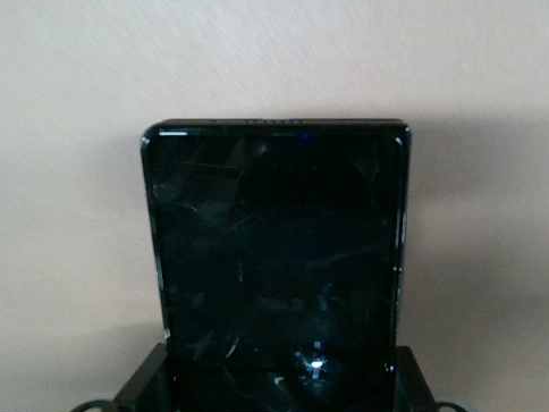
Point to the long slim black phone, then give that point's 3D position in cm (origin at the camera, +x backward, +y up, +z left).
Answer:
(280, 258), at (-12.5, -1.5, -0.2)

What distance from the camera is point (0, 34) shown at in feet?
0.487

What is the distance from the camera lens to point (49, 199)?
16.2 centimetres

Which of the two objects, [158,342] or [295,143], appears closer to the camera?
[295,143]

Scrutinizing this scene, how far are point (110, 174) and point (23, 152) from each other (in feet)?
0.101

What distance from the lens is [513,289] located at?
0.519 feet

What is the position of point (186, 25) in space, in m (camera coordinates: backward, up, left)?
(-0.143, 0.058, 0.028)

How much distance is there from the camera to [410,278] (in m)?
0.160

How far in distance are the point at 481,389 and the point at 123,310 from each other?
0.472 feet

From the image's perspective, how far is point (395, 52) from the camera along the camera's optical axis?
14.0cm

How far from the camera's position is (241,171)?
0.384ft

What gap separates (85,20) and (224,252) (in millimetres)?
89

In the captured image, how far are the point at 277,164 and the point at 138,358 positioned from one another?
0.354 ft

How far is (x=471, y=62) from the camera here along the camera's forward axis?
13.9 cm

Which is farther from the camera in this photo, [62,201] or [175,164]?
[62,201]

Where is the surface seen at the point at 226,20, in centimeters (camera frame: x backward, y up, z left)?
(-14.2, 6.0, 1.5)

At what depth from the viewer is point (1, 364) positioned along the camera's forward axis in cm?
18.2

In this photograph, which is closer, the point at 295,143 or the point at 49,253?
the point at 295,143
